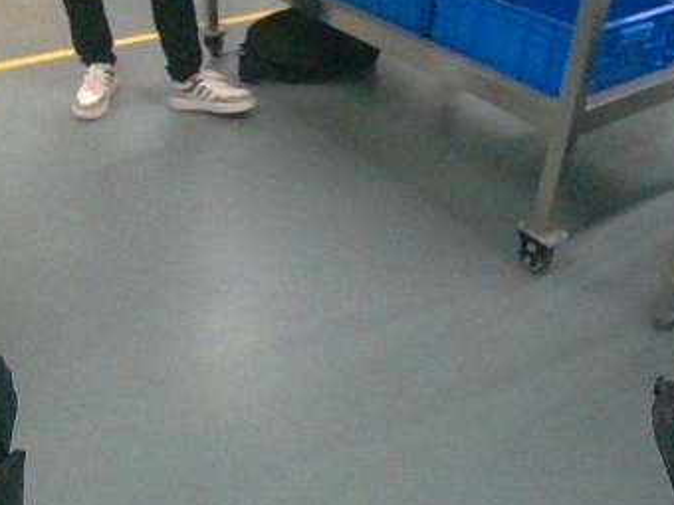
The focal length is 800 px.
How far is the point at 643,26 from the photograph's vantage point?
5.421 feet

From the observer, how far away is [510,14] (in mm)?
1674

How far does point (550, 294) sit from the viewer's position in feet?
5.857

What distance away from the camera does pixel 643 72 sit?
1.761 m

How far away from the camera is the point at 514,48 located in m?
1.701
